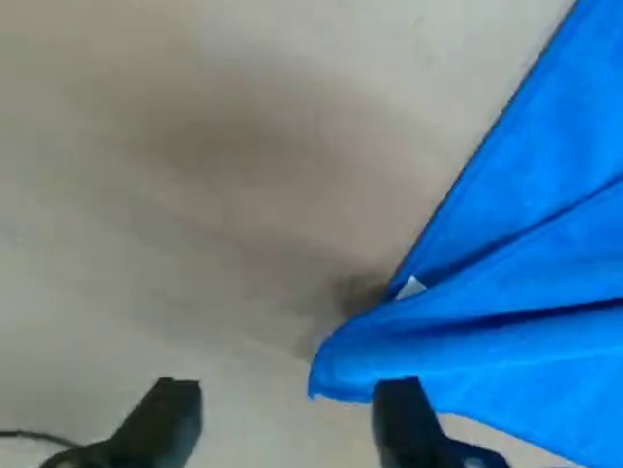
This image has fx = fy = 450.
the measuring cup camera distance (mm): not found
